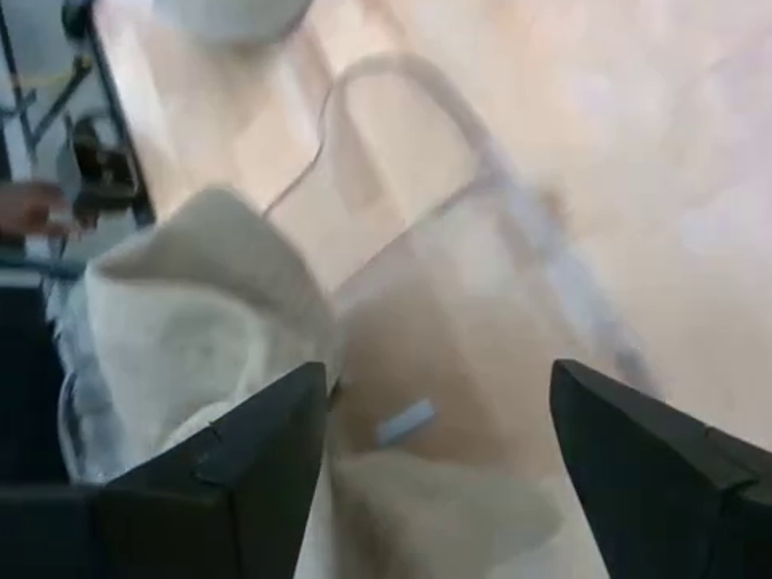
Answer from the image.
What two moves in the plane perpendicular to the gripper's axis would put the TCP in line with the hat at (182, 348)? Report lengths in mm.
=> Left 88 mm / down 32 mm.
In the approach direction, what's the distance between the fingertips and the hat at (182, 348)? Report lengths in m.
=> 0.080 m.
